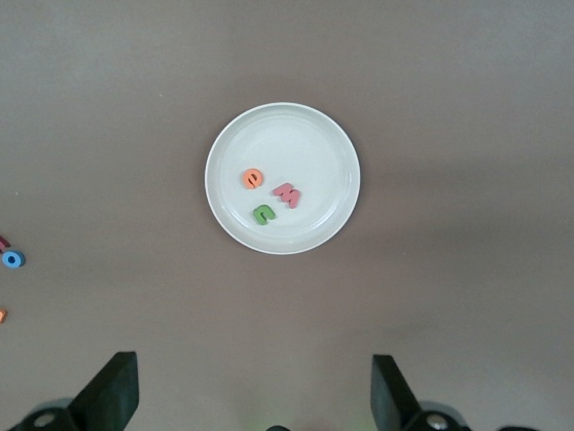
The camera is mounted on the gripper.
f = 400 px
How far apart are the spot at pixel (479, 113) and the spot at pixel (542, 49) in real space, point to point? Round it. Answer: approx. 10 centimetres
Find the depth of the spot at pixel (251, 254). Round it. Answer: approx. 57 centimetres
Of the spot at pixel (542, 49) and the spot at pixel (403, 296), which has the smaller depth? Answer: the spot at pixel (542, 49)
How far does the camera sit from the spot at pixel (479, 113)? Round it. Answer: approx. 52 centimetres
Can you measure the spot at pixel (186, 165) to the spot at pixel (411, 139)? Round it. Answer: approx. 30 centimetres
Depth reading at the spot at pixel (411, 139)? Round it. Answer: approx. 52 centimetres
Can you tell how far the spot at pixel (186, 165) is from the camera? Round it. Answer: approx. 53 centimetres
